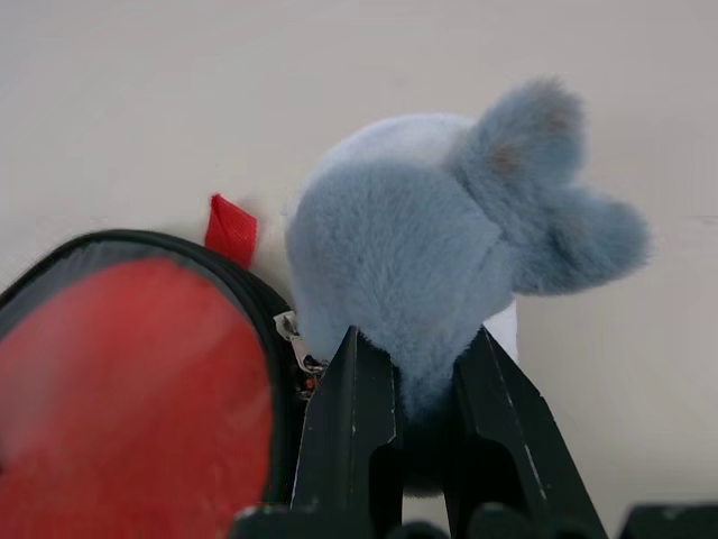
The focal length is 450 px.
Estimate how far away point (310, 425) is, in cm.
6.4
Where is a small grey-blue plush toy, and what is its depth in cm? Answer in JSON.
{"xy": [434, 216], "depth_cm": 7.1}
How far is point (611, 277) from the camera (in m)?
0.071
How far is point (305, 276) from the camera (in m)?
0.085
